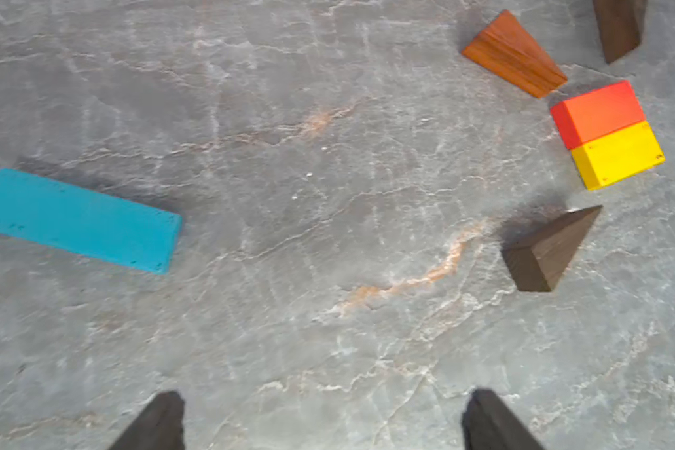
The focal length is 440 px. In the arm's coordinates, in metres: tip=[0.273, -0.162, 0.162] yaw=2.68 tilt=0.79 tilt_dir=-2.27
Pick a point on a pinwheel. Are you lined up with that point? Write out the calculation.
Pinwheel: at (607, 136)
Where the gripper would land if lowered straight down: (251, 351)
Gap right in the image: about 0.231 m
Gap up in the image: about 0.123 m
Image right, in the arm's axes = (cos(yaw), sin(yaw)) = (cos(2.68), sin(2.68)) = (-0.895, 0.445)
Image up, in the arm's axes = (-sin(yaw), cos(yaw)) = (-0.445, -0.895)
Move = gap right * image right + gap up * image up = 0.231 * (-0.895, 0.445) + 0.123 * (-0.445, -0.895) = (-0.261, -0.007) m
Goal = tip + move = (0.273, -0.162) + (-0.261, -0.007) = (0.012, -0.169) m
Distance to move = sqrt((-0.261)^2 + (-0.007)^2) = 0.261 m
Lined up (within 0.02 m)? 0.261 >= 0.02, so no
